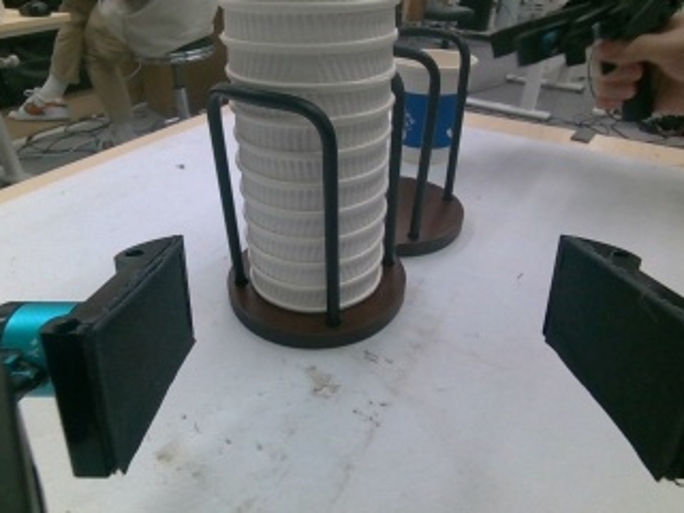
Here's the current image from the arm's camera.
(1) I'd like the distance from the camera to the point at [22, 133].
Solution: 218.0 centimeters
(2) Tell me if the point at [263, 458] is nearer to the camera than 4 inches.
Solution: no
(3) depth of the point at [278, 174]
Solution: 21.0 centimeters
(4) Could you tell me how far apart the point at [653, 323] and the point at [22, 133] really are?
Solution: 271.1 centimeters
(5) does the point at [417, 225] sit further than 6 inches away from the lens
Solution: yes
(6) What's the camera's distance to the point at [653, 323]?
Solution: 7.3 centimeters
